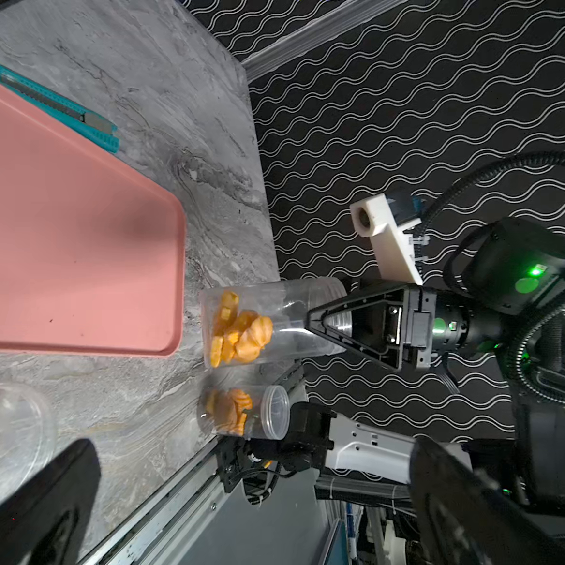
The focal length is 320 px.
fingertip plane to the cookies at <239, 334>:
15 cm
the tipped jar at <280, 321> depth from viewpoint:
28 cm
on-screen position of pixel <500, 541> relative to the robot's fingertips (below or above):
below
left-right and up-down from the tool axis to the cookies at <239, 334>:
left by 1 cm, down by 7 cm
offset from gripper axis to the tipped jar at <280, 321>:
right by 2 cm, down by 7 cm
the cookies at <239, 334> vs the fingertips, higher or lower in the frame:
higher
